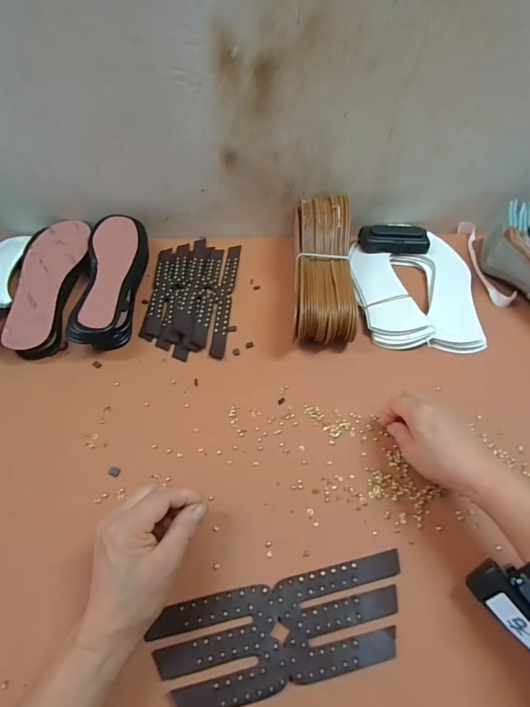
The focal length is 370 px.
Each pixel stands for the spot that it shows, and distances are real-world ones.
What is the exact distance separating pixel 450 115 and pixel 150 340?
511 mm

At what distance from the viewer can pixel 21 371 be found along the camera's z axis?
1.429ft

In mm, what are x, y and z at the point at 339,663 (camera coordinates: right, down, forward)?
(57, 237, 300)

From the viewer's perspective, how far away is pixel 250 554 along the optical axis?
344 mm

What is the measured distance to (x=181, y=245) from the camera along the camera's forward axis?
585mm

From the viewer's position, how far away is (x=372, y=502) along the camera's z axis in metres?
0.378

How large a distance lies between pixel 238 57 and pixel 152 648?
1.958 ft

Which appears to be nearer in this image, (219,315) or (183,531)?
(183,531)

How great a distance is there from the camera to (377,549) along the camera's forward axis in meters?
0.353

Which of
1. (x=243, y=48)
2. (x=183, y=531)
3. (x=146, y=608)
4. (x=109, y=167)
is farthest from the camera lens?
(x=109, y=167)

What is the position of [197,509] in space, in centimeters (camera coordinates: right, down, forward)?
(-5.7, 12.9, 31.7)

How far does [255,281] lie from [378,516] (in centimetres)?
34.8

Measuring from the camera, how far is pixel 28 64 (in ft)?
1.348

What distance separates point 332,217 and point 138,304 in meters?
0.299

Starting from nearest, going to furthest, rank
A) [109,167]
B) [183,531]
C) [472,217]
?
[183,531] → [109,167] → [472,217]

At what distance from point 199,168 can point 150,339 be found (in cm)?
26.2

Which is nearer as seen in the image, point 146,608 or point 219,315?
point 146,608

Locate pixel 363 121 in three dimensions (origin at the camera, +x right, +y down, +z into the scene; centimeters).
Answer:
(13.5, -32.0, 50.2)

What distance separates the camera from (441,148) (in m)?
0.541

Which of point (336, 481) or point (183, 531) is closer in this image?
point (183, 531)

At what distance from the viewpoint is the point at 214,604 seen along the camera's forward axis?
0.313m

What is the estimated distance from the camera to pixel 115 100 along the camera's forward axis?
45.4 cm

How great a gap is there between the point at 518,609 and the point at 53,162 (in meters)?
0.698
